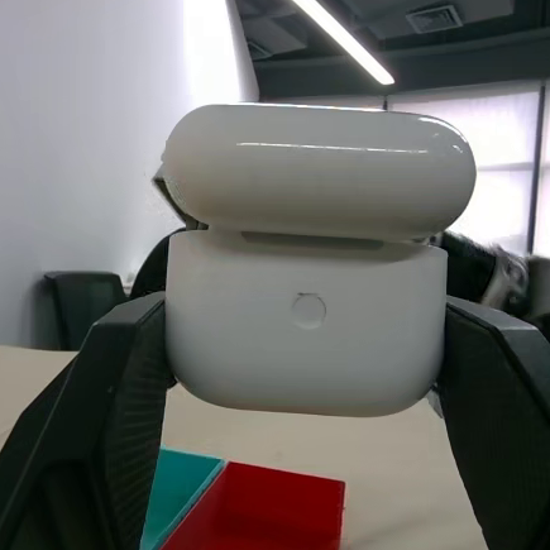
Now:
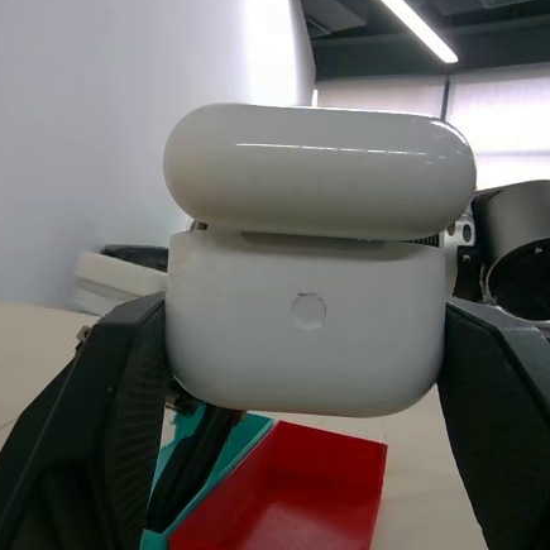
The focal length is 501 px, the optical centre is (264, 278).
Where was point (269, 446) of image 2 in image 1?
[220, 491]
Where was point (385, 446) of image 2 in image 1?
[342, 484]
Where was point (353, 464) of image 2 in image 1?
[310, 506]
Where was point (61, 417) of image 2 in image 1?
on the gripper
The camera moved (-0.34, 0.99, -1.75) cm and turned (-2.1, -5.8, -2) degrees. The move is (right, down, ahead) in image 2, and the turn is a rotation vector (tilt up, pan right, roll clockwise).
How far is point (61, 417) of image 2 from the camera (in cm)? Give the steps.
Same point in image 1: it moves with the camera, so can't triangulate
Depth ~ 6.3 cm
